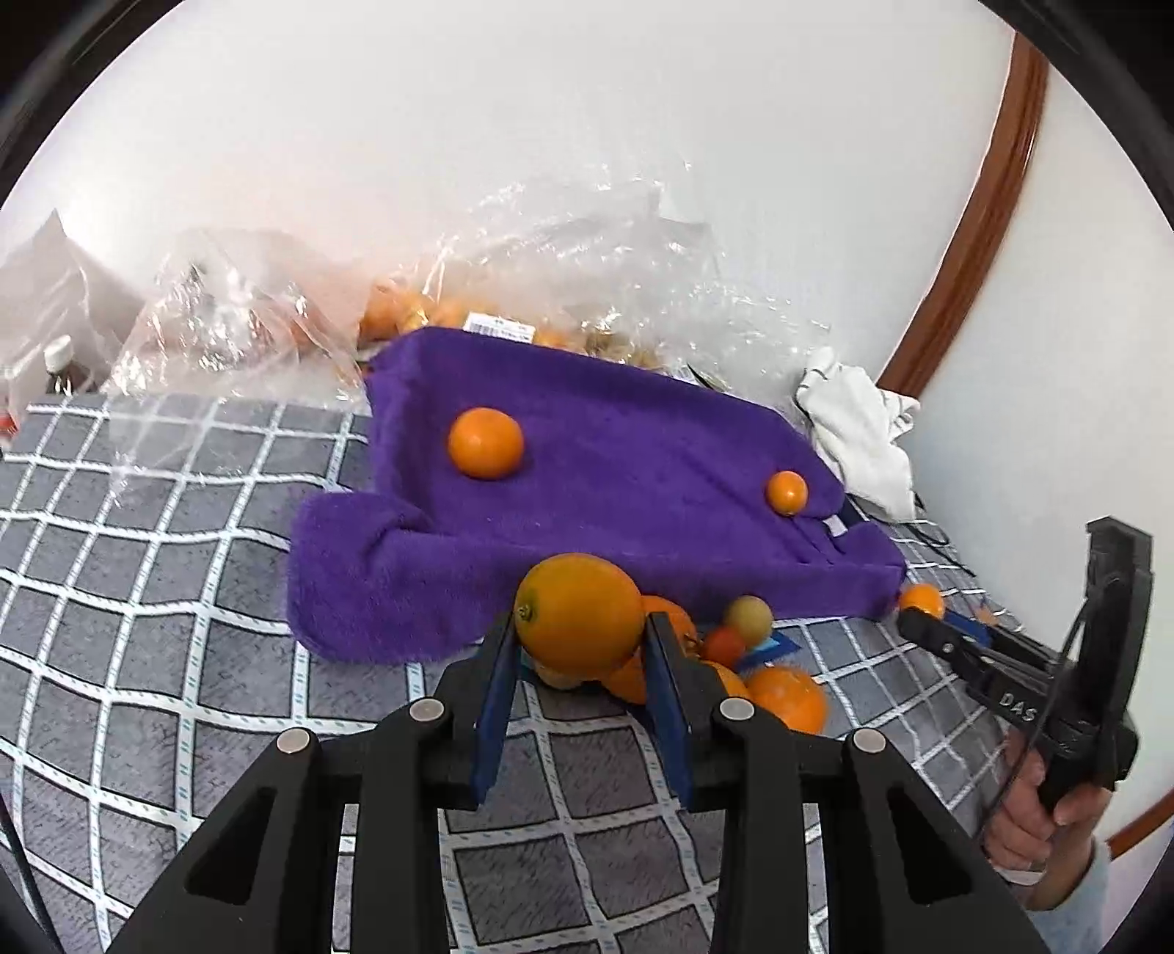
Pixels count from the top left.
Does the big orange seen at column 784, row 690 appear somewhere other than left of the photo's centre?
yes

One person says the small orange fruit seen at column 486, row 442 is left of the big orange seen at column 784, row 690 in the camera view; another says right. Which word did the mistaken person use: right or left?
right

